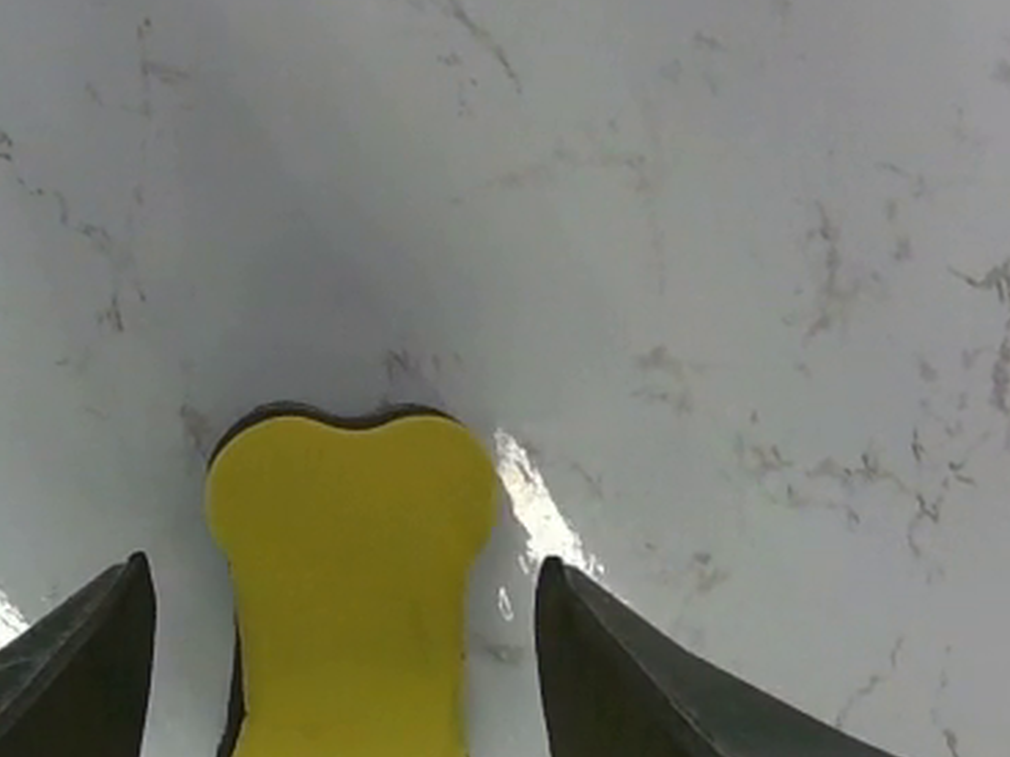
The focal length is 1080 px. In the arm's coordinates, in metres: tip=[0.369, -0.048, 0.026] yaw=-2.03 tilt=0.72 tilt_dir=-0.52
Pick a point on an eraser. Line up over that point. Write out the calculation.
Eraser: at (344, 714)
Spot straight below the gripper: (340, 591)
Offset right in the picture ≈ -0.001 m
Offset up in the picture ≈ -0.017 m
Picture right, in the arm's axes = (cos(yaw), sin(yaw)) = (cos(-2.03), sin(-2.03)) = (-0.443, -0.896)
Picture up, in the arm's axes = (-sin(yaw), cos(yaw)) = (0.896, -0.443)
Move = offset right * picture right + offset up * picture up = -0.001 * (-0.443, -0.896) + (-0.017) * (0.896, -0.443) = (-0.015, 0.008) m
Goal = tip + move = (0.369, -0.048) + (-0.015, 0.008) = (0.354, -0.040) m
Distance to move = sqrt((-0.015)^2 + 0.008^2) = 0.017 m
Lined up already (within 0.02 m)? 0.017 < 0.02, so yes
